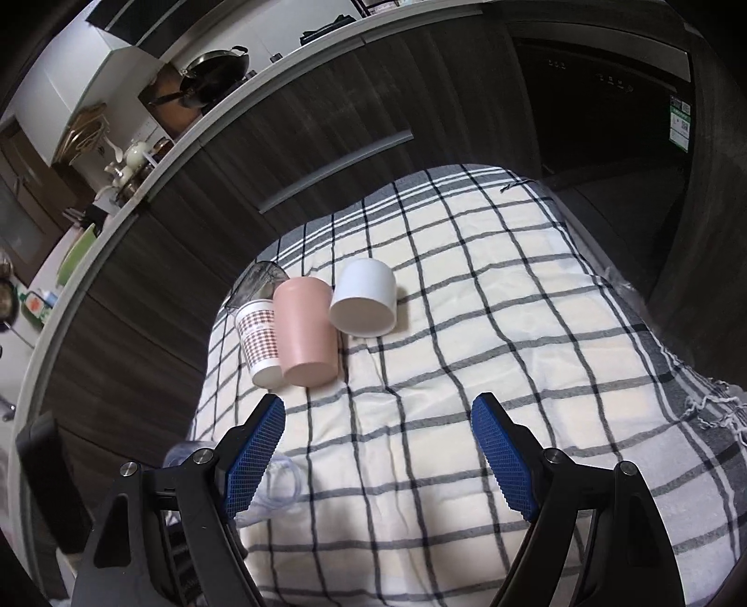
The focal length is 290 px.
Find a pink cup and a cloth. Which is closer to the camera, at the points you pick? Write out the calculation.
Pink cup: pixel (304, 331), depth ≈ 28.6 cm
Cloth: pixel (403, 515), depth ≈ 19.8 cm
Compare the depths: 19.8 < 28.6
Closer: cloth
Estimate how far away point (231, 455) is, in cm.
7.1
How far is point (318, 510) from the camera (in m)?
0.23
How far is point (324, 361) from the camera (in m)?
0.28
